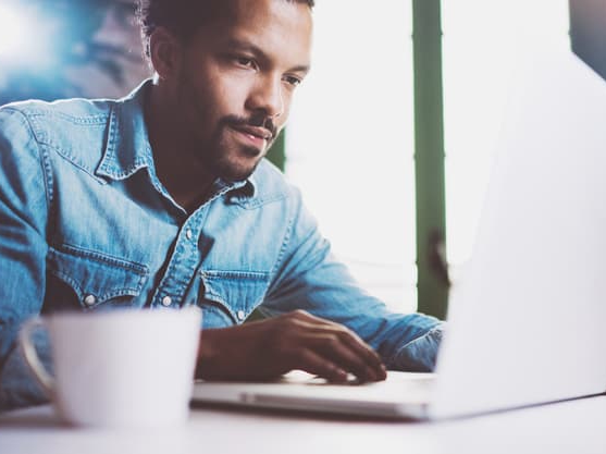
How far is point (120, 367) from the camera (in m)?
0.422
